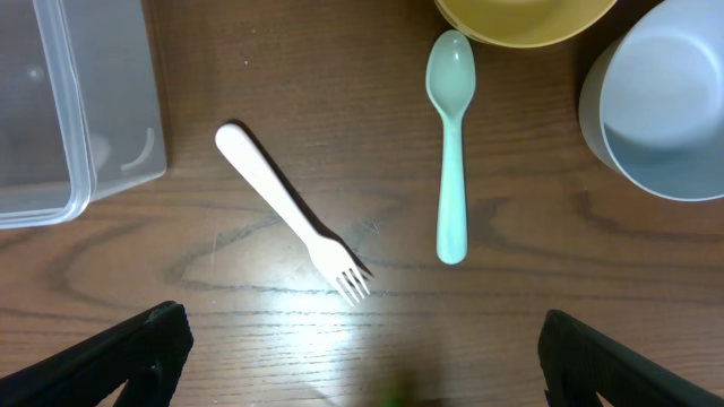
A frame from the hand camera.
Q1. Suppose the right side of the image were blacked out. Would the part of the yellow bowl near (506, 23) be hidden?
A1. yes

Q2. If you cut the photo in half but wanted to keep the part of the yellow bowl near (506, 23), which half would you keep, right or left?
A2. right

